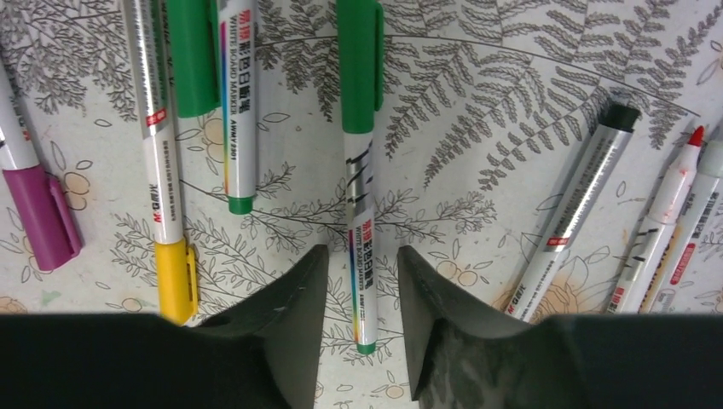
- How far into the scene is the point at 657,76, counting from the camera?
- Depth: 124 mm.
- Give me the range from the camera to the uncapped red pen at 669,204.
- Depth: 135 mm.
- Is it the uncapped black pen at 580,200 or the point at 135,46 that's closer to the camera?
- Closer: the point at 135,46
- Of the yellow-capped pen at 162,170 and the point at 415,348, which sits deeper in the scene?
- The yellow-capped pen at 162,170 is the more distant one.
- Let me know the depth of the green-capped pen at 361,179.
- Roughly 128 mm.
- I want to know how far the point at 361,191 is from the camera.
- The depth is 130 mm.
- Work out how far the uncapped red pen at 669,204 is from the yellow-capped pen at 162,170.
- Close to 184 mm.
